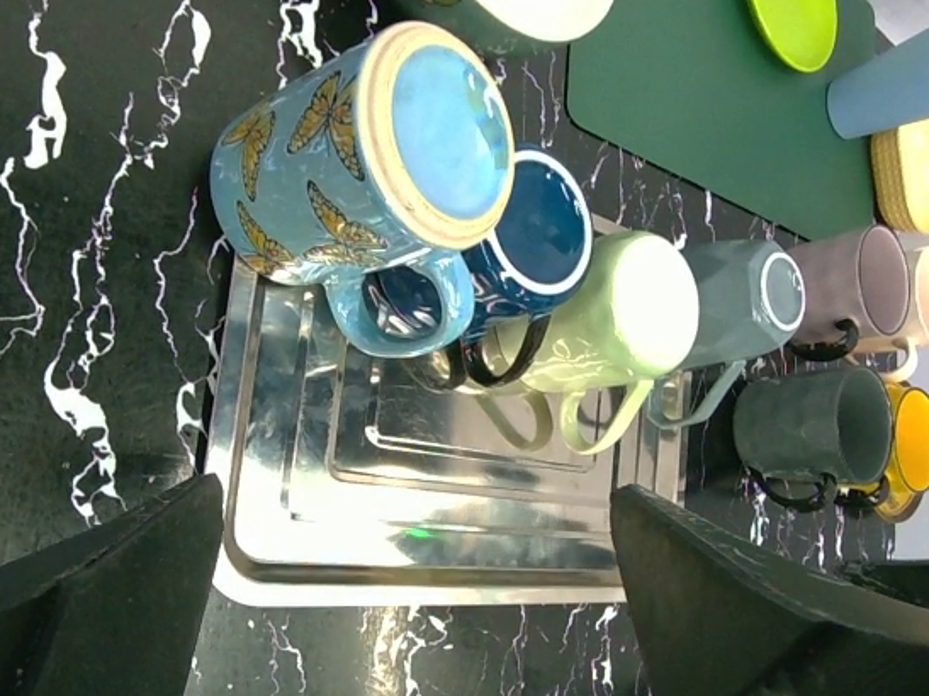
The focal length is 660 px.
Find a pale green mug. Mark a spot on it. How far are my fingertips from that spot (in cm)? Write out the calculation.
Where the fingertips would meet: at (420, 494), depth ≈ 14.9 cm
Pale green mug: at (624, 333), depth ≈ 34.2 cm
Ahead = object depth − fingertip depth = 34.2 − 14.9 = 19.3 cm
Right of the fingertips ≈ 10.3 cm
Down from the fingertips ≈ -5.8 cm
Straight-line distance = √(ahead² + right² + down²) = √(19.3² + 10.3² + (-5.8)²) = 22.6 cm
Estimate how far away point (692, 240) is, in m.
0.525
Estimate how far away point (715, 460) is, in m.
0.530
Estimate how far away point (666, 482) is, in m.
0.489
